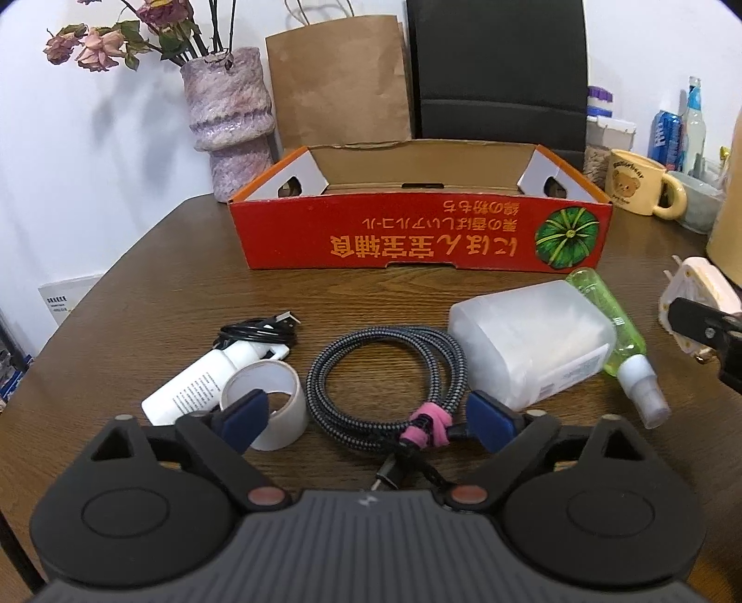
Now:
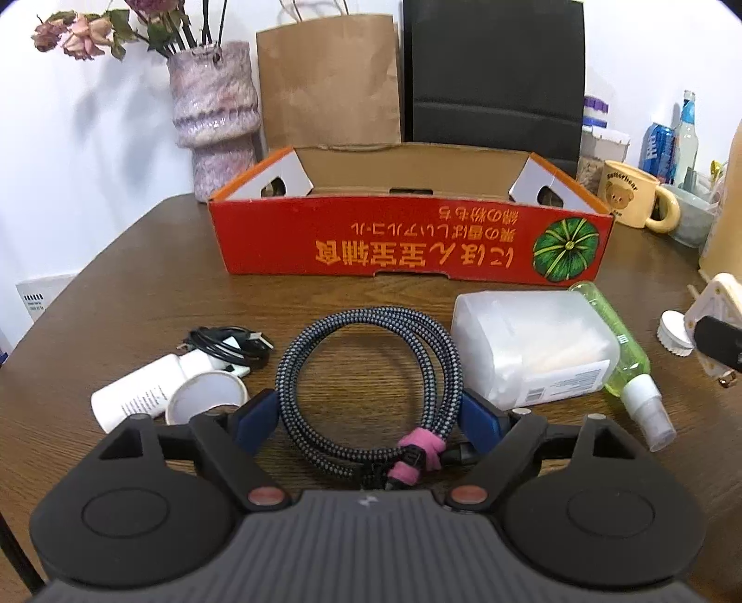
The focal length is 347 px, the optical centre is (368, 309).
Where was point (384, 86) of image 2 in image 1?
[393, 84]
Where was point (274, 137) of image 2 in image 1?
[289, 137]
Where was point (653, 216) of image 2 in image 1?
[660, 203]
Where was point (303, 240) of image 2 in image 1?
[319, 236]
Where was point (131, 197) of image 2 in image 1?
[152, 199]
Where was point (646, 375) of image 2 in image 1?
[641, 355]
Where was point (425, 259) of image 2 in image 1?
[433, 251]
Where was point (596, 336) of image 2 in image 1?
[590, 322]
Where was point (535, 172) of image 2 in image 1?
[541, 164]
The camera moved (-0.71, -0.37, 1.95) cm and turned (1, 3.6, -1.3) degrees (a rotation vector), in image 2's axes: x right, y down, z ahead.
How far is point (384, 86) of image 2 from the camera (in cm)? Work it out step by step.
Same point in image 1: (393, 84)
Lens distortion: too large to triangulate
Estimated depth ~ 41.7 cm
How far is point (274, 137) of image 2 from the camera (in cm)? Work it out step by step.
Same point in image 1: (289, 137)
Lens distortion: too large to triangulate
Estimated depth ~ 47.6 cm
